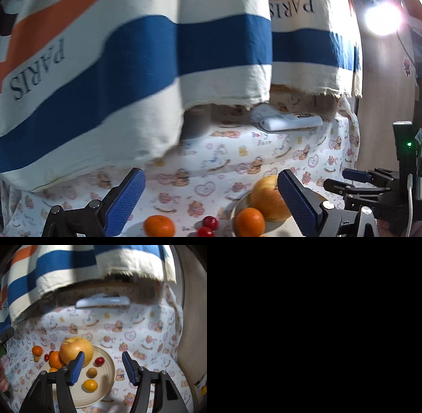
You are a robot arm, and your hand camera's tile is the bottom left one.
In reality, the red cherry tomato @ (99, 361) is 26 mm wide.
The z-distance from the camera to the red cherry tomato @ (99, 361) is 189 mm.
